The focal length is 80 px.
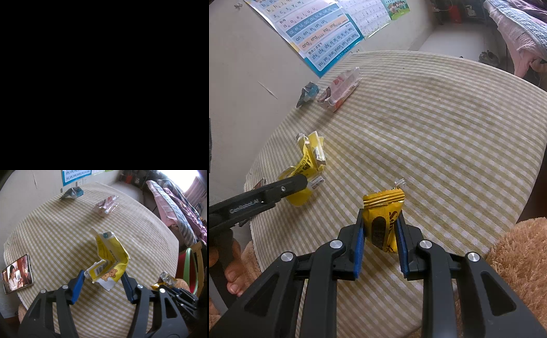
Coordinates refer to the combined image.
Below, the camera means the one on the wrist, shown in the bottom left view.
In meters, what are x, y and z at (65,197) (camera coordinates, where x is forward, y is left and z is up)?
(0.224, 0.140, 0.204)

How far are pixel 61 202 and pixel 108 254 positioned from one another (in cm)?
24.7

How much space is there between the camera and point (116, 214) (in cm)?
22.1

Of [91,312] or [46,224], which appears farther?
[46,224]

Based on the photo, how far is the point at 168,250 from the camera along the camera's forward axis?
21.2 cm

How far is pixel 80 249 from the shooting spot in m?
0.16

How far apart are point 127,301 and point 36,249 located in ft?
0.79

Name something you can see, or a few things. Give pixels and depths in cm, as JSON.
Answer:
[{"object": "crumpled yellow carton", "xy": [110, 263], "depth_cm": 11.9}]

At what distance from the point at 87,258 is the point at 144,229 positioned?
195mm

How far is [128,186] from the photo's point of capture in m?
1.40

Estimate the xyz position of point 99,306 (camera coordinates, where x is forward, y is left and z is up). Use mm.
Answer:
(127, 6, -107)

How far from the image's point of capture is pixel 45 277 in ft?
0.41

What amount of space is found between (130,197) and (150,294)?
0.38m

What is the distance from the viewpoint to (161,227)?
0.25 metres

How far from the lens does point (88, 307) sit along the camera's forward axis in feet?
0.40

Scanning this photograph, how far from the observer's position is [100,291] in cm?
13.9

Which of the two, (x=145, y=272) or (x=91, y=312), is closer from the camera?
(x=91, y=312)

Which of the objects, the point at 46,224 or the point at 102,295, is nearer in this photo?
the point at 102,295
